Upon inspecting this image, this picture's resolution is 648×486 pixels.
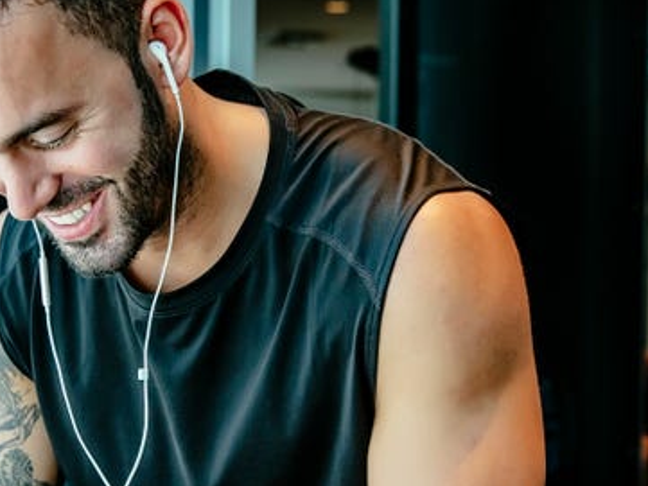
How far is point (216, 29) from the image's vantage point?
1927 mm

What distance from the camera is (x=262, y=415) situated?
1150 mm

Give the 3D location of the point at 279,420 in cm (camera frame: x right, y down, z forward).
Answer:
(-4, 14, 115)

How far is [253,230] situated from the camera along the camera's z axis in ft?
3.85

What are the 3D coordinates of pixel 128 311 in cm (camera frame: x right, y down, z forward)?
(-17, 6, 122)

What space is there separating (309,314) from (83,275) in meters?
0.21

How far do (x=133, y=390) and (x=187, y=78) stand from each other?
0.27 meters

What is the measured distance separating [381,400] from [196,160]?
0.87 ft

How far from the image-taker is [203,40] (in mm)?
1948

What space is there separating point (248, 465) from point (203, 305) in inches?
5.5

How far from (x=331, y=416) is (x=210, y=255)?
17 centimetres

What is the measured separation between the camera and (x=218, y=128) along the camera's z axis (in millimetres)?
1238

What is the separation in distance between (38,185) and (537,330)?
1.53 meters

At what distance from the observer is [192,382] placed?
118cm

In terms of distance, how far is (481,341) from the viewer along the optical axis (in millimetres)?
1076

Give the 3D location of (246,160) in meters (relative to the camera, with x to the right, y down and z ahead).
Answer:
(-0.07, -0.07, 1.22)

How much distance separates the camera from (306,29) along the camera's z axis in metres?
7.58

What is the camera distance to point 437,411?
1.06 meters
